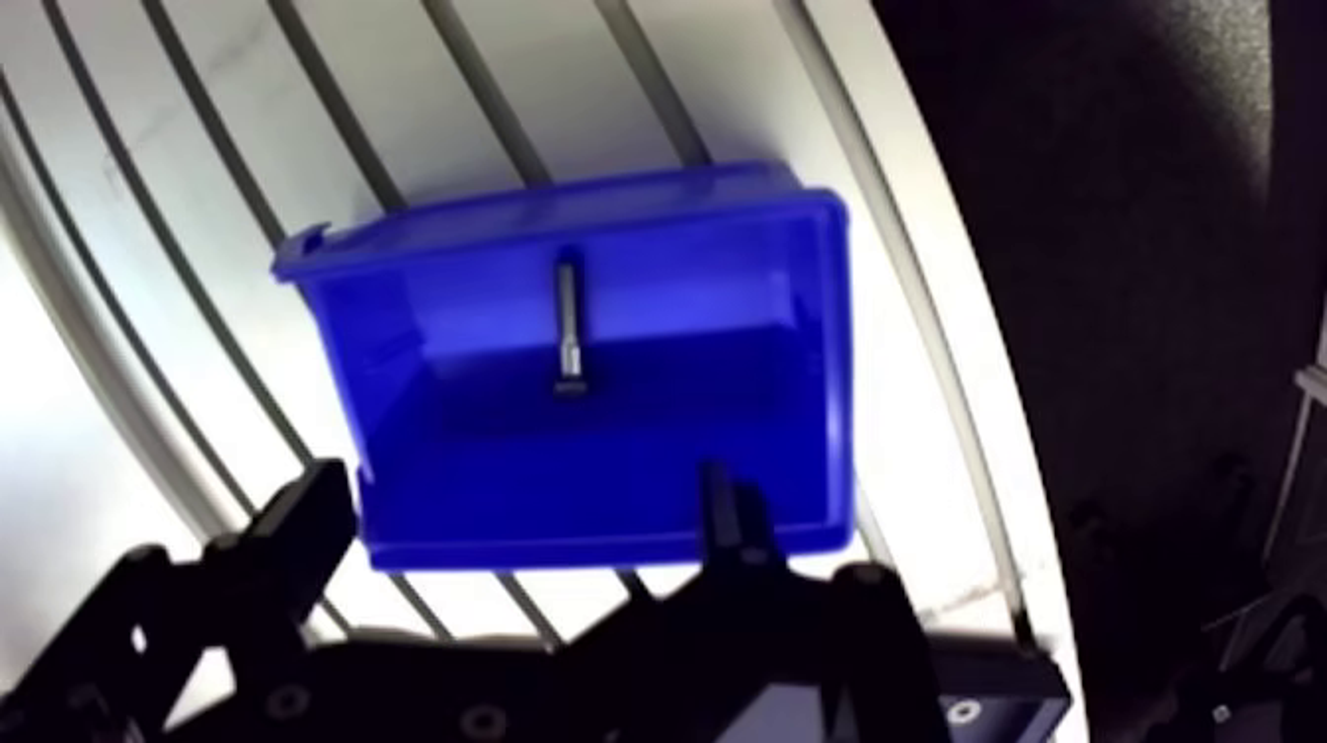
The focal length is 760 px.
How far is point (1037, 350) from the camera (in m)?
1.238
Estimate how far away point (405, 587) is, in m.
0.329
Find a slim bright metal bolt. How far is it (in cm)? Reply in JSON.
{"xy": [569, 386], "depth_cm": 25.7}
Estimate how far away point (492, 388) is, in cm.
27.4
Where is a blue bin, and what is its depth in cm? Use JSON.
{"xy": [522, 475], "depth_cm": 24.9}
